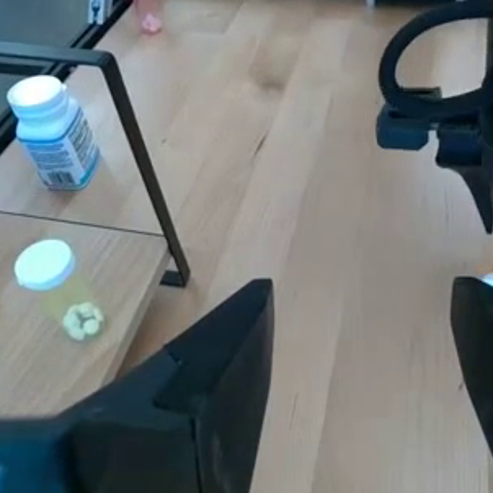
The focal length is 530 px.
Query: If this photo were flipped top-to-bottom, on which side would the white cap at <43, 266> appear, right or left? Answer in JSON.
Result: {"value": "left"}
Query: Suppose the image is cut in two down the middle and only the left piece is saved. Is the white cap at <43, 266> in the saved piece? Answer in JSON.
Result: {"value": "yes"}
